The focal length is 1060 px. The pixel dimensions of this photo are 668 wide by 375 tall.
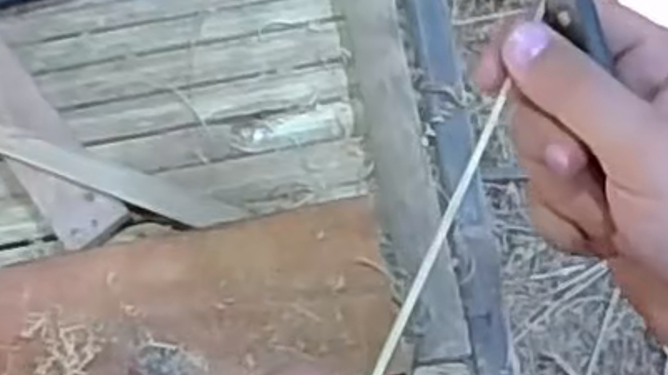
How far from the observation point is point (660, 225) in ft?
1.10

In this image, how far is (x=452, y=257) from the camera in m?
0.54

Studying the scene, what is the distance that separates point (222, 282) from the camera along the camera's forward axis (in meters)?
0.51

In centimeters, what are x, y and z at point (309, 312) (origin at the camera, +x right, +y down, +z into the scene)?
(-1.2, 5.9, 50.5)

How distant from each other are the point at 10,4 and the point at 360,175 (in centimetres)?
21.3

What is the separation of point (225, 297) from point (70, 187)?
10.5cm

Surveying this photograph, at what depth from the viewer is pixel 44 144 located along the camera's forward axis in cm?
54.5

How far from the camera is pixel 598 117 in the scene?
1.095 ft

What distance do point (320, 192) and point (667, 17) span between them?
21.25 inches

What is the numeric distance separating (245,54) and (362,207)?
0.12 meters

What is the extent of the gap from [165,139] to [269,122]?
5.5cm

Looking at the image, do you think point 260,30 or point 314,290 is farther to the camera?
point 260,30

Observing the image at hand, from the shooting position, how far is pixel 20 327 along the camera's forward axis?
1.640 ft

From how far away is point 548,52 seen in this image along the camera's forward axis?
0.35m

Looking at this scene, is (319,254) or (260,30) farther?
(260,30)

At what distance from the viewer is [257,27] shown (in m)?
0.58

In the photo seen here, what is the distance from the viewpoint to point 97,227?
540mm

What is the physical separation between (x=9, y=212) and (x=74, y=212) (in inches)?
1.52

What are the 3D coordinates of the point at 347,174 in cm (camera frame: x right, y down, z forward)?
(0.7, -0.7, 56.0)

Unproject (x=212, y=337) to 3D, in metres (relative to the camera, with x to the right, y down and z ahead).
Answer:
(-0.057, 0.070, 0.502)
